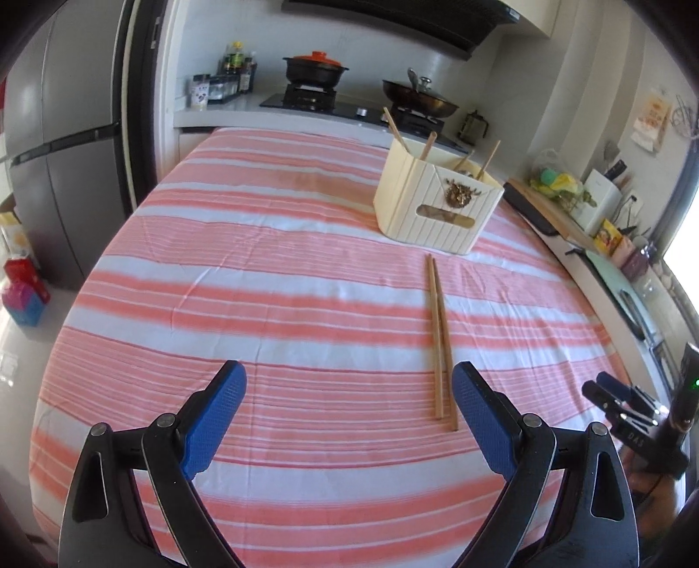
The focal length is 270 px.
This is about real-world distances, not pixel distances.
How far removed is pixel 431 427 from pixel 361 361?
85 mm

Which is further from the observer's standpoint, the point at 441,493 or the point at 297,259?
the point at 297,259

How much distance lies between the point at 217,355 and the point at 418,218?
0.296 m

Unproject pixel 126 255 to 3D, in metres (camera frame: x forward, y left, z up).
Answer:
(0.238, 0.261, 0.040)

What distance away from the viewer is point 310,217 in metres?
0.365

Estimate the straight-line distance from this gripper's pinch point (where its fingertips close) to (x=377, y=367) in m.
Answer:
0.109

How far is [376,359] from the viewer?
23.6 centimetres

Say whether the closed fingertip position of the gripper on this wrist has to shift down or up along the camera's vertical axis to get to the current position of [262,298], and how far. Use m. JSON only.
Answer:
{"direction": "up", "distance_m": 0.026}

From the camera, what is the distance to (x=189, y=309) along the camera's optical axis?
22.0 centimetres

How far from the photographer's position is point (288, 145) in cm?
56.8

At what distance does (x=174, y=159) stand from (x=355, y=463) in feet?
2.885

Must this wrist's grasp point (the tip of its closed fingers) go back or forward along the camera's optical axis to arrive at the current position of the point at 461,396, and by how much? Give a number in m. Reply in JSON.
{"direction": "back", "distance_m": 0.028}

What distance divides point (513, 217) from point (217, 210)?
0.726m

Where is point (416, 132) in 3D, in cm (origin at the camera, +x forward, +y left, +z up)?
(84.0, -25.3, 56.9)

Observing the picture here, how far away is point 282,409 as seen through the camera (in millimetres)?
183

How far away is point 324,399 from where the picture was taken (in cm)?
19.8

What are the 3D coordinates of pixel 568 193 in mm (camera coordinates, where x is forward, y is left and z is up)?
(721, -842, 364)

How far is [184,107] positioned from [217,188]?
20.99 inches

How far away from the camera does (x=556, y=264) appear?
51.9 centimetres

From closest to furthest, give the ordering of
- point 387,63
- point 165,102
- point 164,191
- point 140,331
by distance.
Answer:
point 140,331
point 164,191
point 165,102
point 387,63

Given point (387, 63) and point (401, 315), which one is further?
point (387, 63)

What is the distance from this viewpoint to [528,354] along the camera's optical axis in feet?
0.939

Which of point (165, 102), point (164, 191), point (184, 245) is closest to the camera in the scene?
point (184, 245)

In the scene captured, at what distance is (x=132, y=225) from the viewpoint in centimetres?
27.3

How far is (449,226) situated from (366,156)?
0.374m

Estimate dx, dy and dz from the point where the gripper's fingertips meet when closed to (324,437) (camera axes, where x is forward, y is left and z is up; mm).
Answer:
(45, 16, -74)

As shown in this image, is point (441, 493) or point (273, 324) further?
point (273, 324)
